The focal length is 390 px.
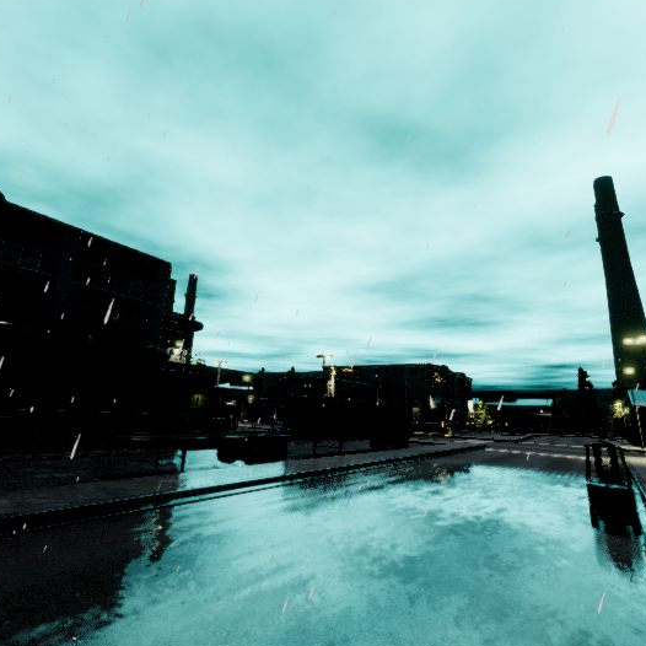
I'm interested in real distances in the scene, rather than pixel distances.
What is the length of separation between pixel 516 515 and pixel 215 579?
10055 millimetres

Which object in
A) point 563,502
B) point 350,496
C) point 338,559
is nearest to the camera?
point 338,559

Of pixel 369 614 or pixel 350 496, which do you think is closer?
pixel 369 614

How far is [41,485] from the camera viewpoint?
44.5ft

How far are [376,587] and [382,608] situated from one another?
2.38 feet

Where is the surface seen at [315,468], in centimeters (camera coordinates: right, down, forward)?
(-46, 681, 1851)

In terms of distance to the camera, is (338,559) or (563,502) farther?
(563,502)

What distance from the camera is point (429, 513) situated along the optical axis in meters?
12.3

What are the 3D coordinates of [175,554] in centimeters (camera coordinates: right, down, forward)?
(-288, 450, 762)

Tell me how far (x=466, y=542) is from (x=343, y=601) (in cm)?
468

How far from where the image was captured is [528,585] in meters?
7.47

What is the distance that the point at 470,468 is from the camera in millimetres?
24390

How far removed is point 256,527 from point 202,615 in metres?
4.33

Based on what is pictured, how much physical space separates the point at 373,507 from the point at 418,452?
18659mm

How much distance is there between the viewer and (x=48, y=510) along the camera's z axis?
29.1 ft

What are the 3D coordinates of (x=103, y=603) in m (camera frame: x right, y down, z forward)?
(-3.14, 4.02, 5.60)

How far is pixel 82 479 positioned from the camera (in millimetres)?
15034

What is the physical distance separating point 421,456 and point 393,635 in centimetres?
2433

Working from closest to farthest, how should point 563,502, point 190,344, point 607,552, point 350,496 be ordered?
1. point 607,552
2. point 350,496
3. point 563,502
4. point 190,344

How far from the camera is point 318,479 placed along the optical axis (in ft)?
56.3

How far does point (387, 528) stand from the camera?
1042 cm

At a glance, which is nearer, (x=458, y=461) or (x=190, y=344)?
(x=458, y=461)

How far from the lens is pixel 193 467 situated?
780 inches
